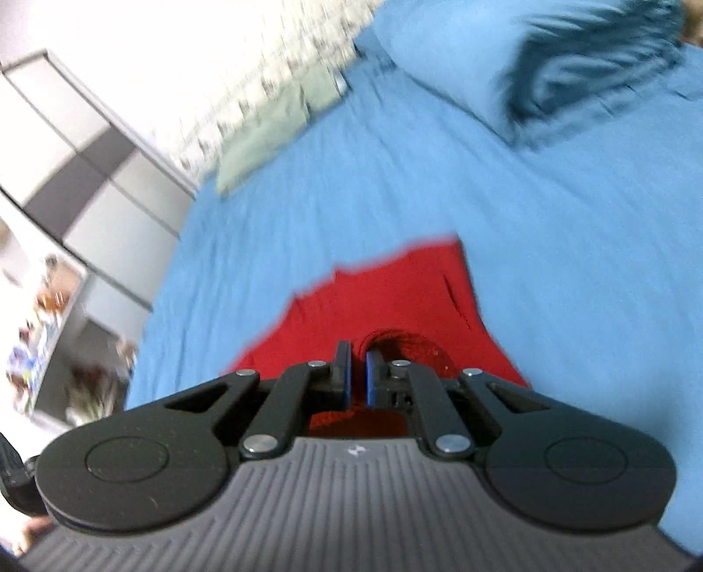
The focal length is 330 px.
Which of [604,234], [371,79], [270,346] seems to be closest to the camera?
[604,234]

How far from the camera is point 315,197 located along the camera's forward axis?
0.749m

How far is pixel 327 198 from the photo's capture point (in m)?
0.713

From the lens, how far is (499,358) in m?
0.299

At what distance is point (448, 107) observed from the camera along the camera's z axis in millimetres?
602

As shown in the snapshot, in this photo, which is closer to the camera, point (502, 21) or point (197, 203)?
point (502, 21)

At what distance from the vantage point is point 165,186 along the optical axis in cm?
160.1

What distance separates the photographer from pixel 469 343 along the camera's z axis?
329 mm

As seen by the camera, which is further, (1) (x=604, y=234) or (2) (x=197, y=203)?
(2) (x=197, y=203)

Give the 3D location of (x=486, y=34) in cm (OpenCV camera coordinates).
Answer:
(18.1, -33.2, 33.3)

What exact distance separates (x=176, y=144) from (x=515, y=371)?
5.795ft

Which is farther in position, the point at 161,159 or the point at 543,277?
the point at 161,159

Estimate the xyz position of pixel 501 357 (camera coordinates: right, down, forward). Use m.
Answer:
(0.148, 0.083, 0.299)

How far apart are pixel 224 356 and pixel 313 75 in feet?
3.508

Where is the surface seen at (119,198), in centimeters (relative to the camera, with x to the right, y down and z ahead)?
(-114.7, -37.3, 126.0)

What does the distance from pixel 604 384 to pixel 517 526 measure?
0.894ft

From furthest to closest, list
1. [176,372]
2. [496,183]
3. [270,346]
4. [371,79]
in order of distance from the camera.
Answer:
1. [371,79]
2. [176,372]
3. [270,346]
4. [496,183]

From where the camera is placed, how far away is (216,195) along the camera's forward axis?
1305 millimetres

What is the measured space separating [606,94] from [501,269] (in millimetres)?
308

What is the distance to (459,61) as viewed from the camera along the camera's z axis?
15.72 inches

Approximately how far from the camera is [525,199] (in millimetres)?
378

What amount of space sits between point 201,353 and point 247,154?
2.655 ft

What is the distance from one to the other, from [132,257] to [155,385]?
756 mm
